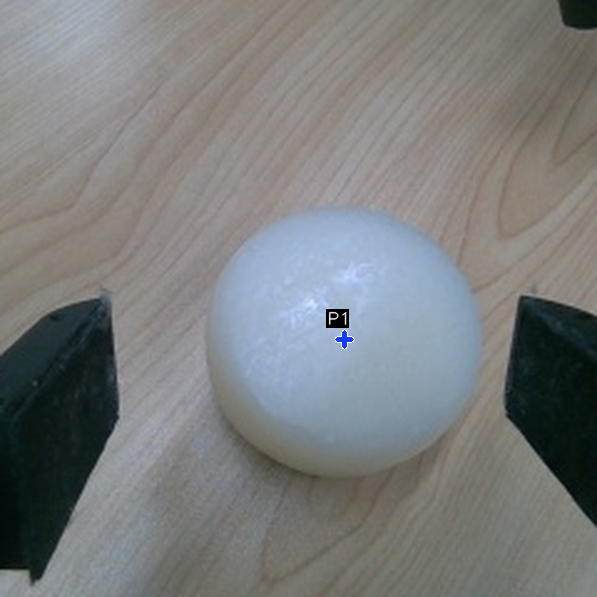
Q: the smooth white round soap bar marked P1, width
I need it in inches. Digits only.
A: 2.5
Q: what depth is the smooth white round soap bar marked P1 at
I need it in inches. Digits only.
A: 4.6
